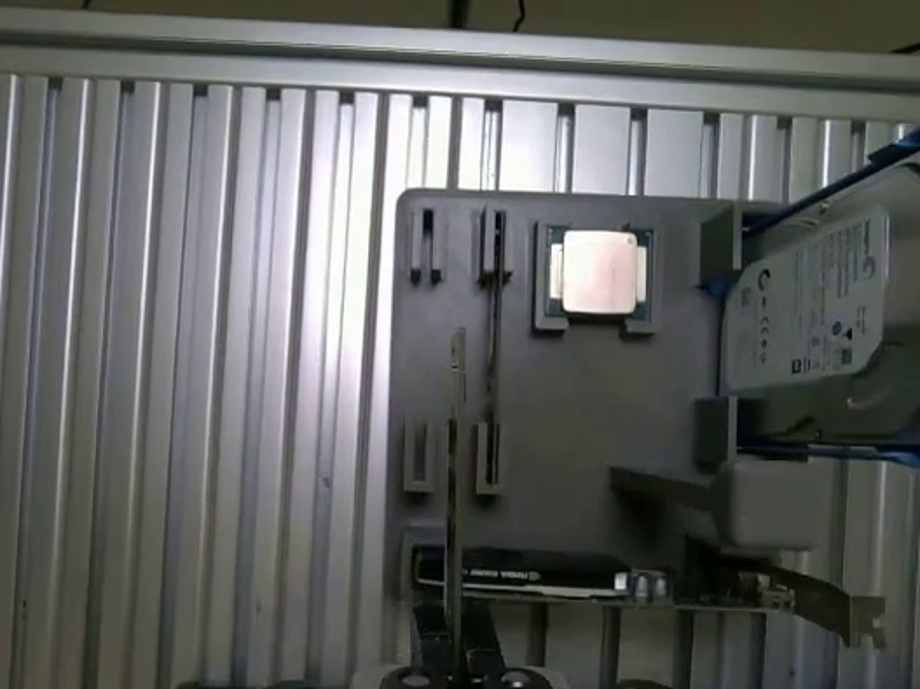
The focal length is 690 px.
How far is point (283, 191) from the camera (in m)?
0.371
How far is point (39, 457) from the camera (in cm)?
36.9
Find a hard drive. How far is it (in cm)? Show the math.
Position in the image: (837, 321)
Edge pixels: (837, 196), (837, 445)
Apparent span = 445 - 196 = 249 px
True span: about 9.8 cm
Depth = focal length * true span / apparent span = 690 * 9.8 / 249 = 27.2 cm
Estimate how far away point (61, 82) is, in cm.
37.6
